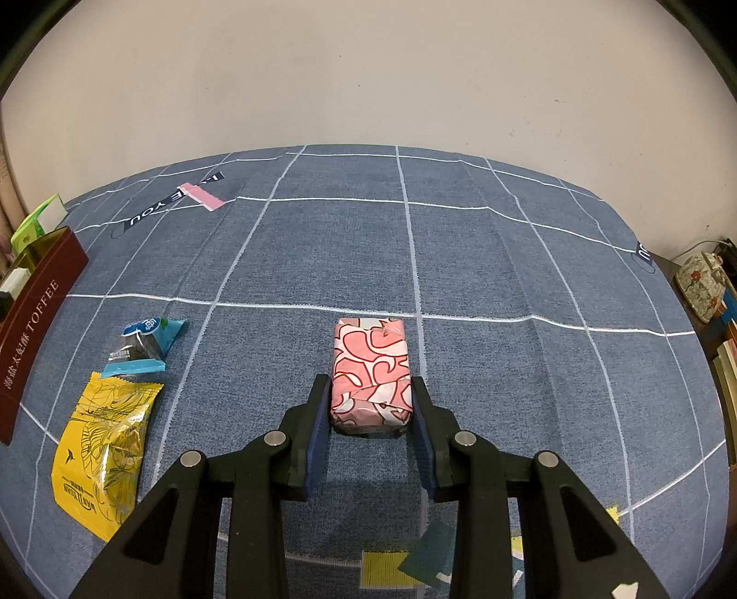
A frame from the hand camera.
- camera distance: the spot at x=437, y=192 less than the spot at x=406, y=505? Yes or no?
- No
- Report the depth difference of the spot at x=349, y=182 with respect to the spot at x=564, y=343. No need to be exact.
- The range offset of the spot at x=349, y=182 beyond the spot at x=564, y=343 is 12 centimetres.
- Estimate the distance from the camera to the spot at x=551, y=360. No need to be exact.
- Seen from the camera, the spot at x=551, y=360 lies at a depth of 14 centimetres.
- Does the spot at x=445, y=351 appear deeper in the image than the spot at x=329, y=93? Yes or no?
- No
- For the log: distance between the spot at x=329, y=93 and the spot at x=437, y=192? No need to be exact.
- The spot at x=437, y=192 lies at a distance from the spot at x=329, y=93 of about 21 centimetres.
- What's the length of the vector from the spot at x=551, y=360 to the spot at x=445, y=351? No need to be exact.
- Measured in 3D, the distance from the spot at x=551, y=360 to the spot at x=445, y=351 is 7 centimetres.
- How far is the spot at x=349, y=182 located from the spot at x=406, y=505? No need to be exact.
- The spot at x=349, y=182 and the spot at x=406, y=505 are 27 centimetres apart.
